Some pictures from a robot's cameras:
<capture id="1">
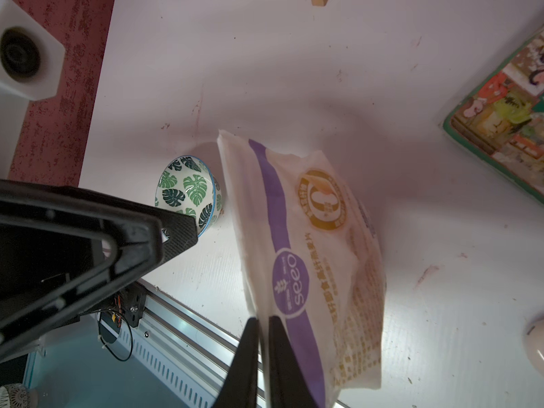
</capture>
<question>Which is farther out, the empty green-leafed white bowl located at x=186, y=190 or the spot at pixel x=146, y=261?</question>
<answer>the empty green-leafed white bowl located at x=186, y=190</answer>
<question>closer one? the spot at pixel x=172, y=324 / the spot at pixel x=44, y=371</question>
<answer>the spot at pixel x=172, y=324</answer>
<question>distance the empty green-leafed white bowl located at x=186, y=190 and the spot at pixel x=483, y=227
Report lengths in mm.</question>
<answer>~376 mm</answer>
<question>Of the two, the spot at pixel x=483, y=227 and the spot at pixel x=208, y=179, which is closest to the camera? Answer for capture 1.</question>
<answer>the spot at pixel x=483, y=227</answer>
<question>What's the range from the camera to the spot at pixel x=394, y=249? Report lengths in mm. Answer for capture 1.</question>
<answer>~255 mm</answer>
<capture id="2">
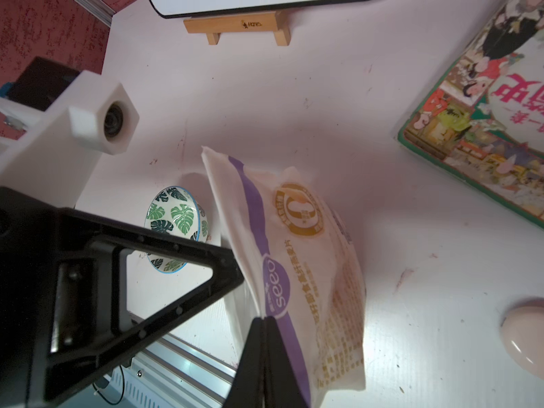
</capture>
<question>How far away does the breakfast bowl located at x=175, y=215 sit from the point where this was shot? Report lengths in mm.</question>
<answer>~386 mm</answer>
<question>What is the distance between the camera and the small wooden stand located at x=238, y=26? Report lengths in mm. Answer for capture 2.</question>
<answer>~332 mm</answer>
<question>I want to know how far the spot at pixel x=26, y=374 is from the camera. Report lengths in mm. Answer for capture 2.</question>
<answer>~71 mm</answer>
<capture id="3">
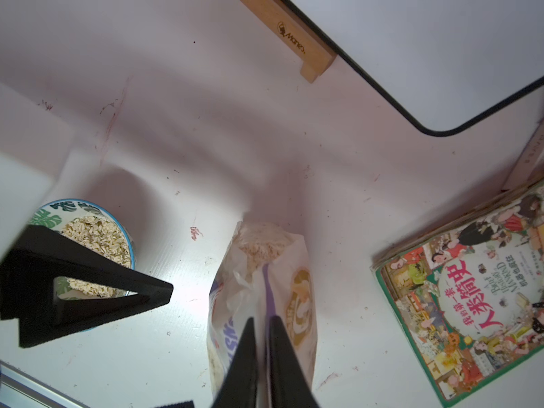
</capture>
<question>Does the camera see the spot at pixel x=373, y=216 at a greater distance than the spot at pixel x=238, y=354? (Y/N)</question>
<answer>Y</answer>
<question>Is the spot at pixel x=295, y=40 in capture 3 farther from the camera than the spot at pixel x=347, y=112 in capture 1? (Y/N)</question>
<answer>N</answer>
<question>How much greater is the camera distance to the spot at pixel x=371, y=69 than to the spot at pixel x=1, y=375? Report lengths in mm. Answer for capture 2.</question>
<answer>~219 mm</answer>
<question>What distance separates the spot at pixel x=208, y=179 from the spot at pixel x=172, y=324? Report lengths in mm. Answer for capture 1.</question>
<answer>~242 mm</answer>
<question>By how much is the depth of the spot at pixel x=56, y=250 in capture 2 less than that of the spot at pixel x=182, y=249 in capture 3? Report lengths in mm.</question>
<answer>191 mm</answer>
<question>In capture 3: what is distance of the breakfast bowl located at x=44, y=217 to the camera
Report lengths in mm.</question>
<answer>~217 mm</answer>
